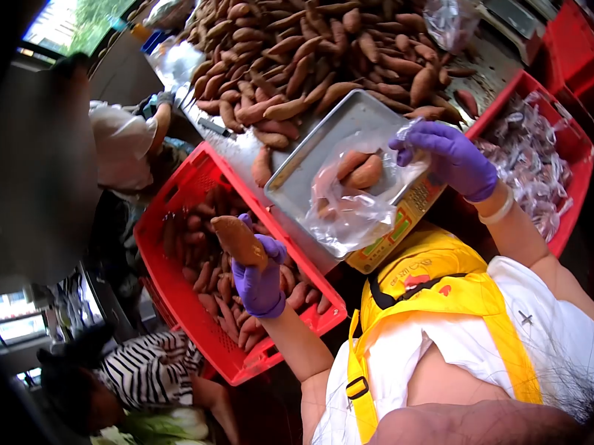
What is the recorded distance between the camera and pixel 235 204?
0.78 metres

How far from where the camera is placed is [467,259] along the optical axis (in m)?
0.34

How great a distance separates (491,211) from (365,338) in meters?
0.25

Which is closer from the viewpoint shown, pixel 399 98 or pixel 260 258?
pixel 260 258

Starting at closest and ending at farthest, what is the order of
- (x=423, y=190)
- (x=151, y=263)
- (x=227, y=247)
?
(x=227, y=247) < (x=423, y=190) < (x=151, y=263)

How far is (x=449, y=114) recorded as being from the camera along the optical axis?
0.48 metres

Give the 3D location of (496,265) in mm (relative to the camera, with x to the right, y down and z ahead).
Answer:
(269, 59, 218)

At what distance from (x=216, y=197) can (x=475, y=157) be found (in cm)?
76.0

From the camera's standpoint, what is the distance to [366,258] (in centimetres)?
51.9

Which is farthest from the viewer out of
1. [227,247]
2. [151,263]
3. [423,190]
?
[151,263]

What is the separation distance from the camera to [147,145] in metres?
0.57

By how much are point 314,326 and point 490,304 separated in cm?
43.1

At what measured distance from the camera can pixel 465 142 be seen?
20.6 centimetres

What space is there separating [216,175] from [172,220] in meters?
0.23

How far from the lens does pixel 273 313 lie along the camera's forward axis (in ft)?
1.19

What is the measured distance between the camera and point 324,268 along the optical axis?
60.7 cm

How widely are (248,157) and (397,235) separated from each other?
483mm

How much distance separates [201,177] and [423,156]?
26.98 inches

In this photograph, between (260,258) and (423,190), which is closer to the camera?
(260,258)

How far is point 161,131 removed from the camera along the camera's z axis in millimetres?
619

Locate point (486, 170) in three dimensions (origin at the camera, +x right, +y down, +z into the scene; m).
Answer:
(0.225, -0.064, 0.197)

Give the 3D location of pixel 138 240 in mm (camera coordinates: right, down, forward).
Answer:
(-568, 63, 666)

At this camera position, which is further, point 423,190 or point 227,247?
point 423,190
